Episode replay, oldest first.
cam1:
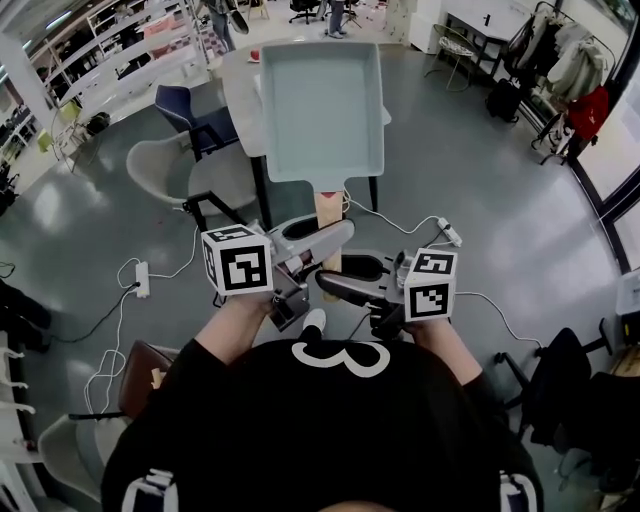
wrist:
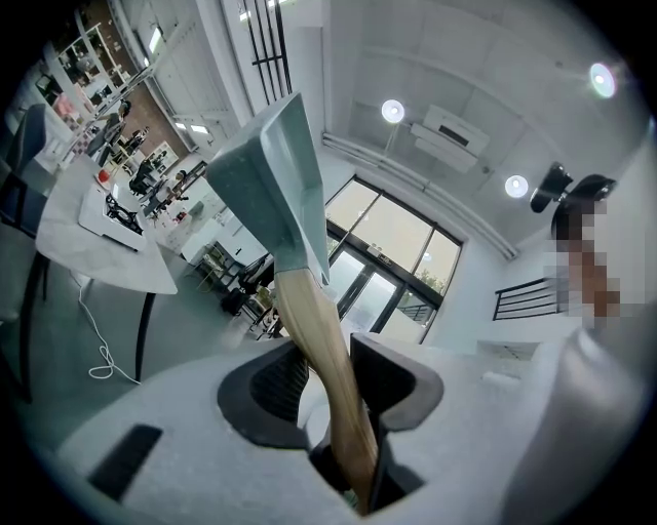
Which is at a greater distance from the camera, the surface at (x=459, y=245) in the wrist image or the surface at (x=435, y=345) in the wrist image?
The surface at (x=459, y=245) in the wrist image is the more distant one.
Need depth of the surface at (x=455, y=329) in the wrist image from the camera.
The surface at (x=455, y=329) in the wrist image sits about 6.7 feet away.
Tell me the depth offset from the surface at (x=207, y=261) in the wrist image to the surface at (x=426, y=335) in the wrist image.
By about 1.5 feet.
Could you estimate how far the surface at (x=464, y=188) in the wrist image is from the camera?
It's 9.2 feet away.
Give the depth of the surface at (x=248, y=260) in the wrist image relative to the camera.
Approximately 8.7 feet.
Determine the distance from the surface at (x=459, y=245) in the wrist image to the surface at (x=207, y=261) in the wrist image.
I get 16.4 feet.
